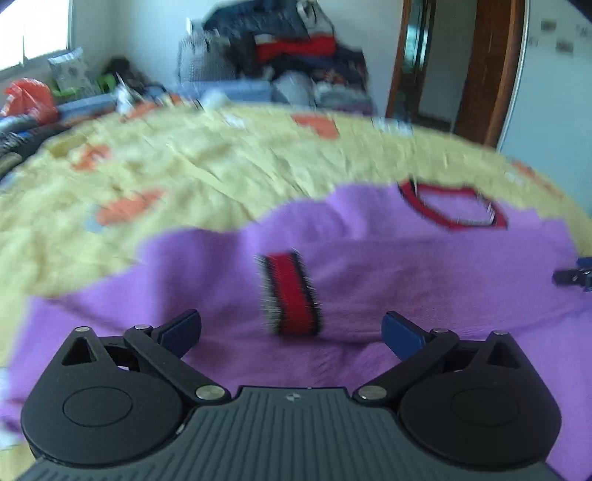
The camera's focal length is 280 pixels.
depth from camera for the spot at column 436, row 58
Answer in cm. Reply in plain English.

I'd estimate 277 centimeters.

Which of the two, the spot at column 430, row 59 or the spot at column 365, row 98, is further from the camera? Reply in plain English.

The farther one is the spot at column 430, row 59.

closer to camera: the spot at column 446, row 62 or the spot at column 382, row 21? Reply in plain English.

I'd say the spot at column 382, row 21.

